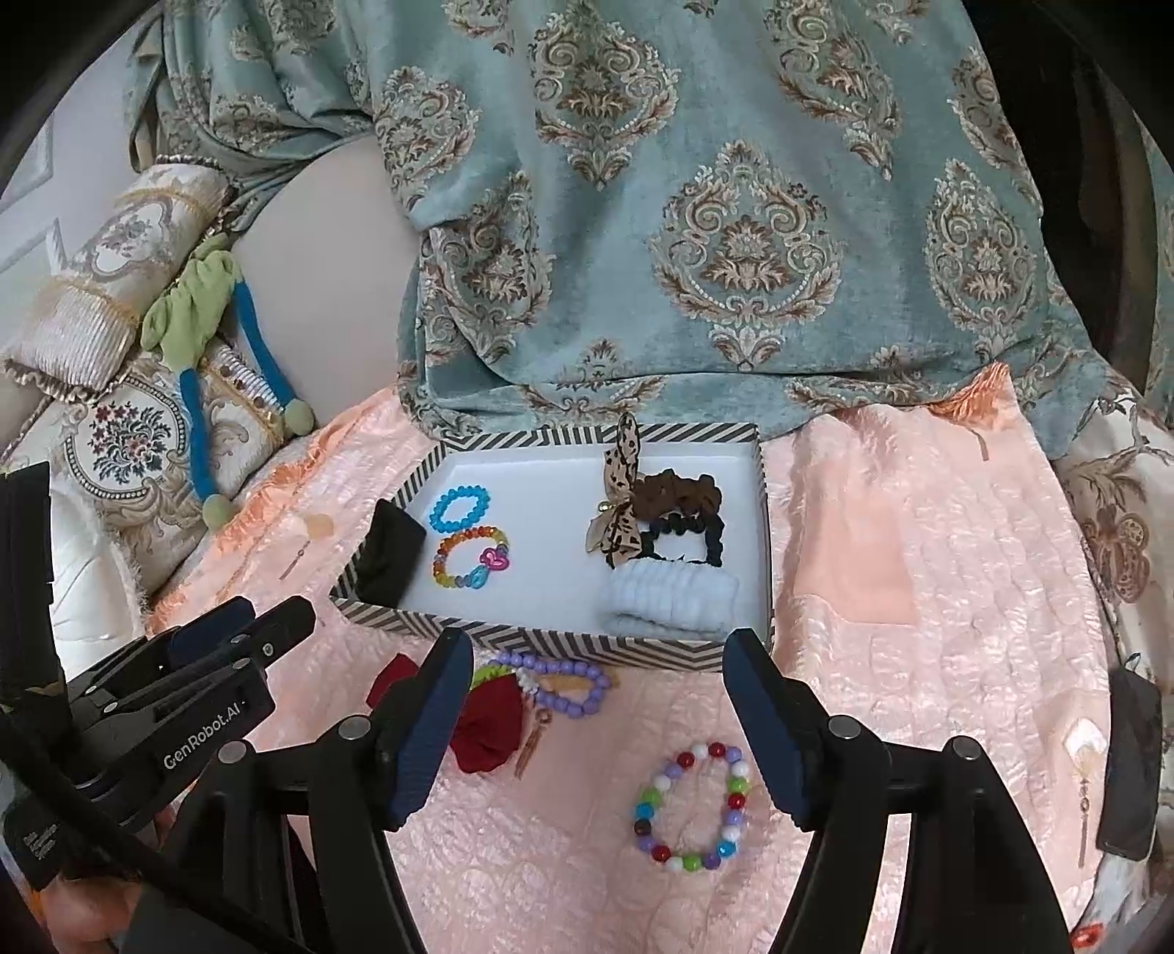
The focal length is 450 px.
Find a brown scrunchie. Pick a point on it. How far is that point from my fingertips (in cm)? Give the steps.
Where the fingertips would meet: at (594, 646), depth ≈ 12.9 cm
Brown scrunchie: at (658, 494), depth ≈ 35.9 cm
Forward = object depth − fingertip depth = 35.9 − 12.9 = 23.0 cm
Right of the fingertips ≈ 5.3 cm
Down from the fingertips ≈ -5.8 cm
Distance = √(forward² + right² + down²) = √(23.0² + 5.3² + (-5.8)²) = 24.3 cm
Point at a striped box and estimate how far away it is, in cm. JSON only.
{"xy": [617, 650], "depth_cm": 25.6}
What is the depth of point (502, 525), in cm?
40.0
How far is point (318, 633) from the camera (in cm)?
33.8
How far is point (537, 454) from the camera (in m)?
0.458
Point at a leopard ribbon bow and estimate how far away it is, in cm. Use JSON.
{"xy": [613, 531], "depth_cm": 33.6}
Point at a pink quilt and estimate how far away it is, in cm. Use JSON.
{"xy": [935, 604], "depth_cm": 24.4}
